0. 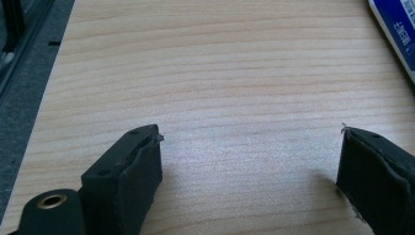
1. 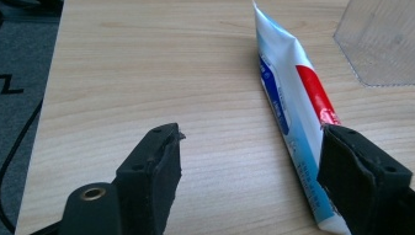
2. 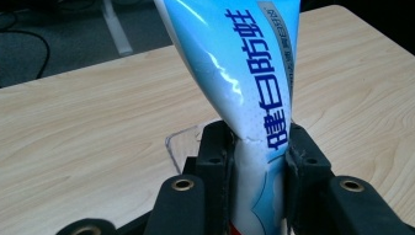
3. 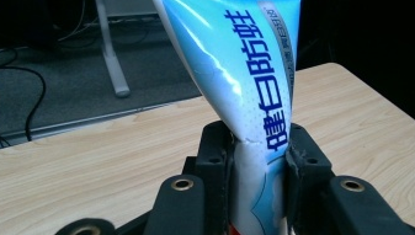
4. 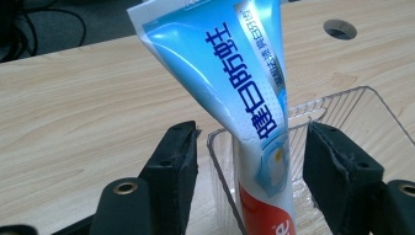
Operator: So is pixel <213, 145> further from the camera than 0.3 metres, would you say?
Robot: nope
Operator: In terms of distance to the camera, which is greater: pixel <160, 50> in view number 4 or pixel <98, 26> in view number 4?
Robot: pixel <98, 26> in view number 4
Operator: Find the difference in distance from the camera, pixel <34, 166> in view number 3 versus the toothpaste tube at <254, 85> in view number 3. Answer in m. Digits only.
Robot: 0.265
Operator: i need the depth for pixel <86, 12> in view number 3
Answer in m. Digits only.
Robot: 1.697
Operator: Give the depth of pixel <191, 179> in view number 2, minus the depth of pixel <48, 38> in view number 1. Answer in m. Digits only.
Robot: -1.081
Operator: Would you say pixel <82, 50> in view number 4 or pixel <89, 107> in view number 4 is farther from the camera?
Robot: pixel <82, 50> in view number 4
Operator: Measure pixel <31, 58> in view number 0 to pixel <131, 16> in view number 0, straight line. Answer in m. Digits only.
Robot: 1.012
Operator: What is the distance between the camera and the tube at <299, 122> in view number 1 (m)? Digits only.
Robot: 0.178
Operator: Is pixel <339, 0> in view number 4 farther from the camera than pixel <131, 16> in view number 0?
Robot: yep
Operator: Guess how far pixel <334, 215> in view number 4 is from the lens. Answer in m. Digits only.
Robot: 0.078
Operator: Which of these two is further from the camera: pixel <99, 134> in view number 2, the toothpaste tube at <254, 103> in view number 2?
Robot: pixel <99, 134> in view number 2
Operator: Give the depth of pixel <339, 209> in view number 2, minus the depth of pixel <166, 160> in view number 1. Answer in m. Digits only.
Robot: -0.022
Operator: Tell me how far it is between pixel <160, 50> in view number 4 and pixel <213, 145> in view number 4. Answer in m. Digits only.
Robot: 0.067
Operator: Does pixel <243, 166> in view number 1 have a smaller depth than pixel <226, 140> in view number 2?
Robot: nope
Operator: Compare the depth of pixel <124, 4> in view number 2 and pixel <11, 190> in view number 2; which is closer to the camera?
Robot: pixel <11, 190> in view number 2
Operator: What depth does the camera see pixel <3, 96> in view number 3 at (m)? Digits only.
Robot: 1.334
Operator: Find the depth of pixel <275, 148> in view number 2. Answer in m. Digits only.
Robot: 0.084
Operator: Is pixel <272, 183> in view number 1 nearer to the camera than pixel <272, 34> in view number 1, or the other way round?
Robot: pixel <272, 183> in view number 1
